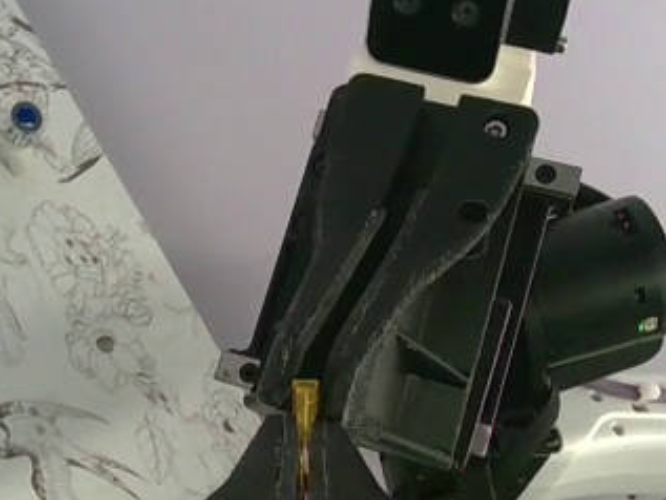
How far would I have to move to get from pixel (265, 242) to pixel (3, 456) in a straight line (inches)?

15.9 in

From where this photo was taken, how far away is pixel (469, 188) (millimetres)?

212 mm

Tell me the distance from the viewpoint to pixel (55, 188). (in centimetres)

69.8 cm

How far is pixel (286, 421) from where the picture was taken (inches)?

5.5 in

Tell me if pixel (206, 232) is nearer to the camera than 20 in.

no

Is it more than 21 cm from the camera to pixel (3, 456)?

yes

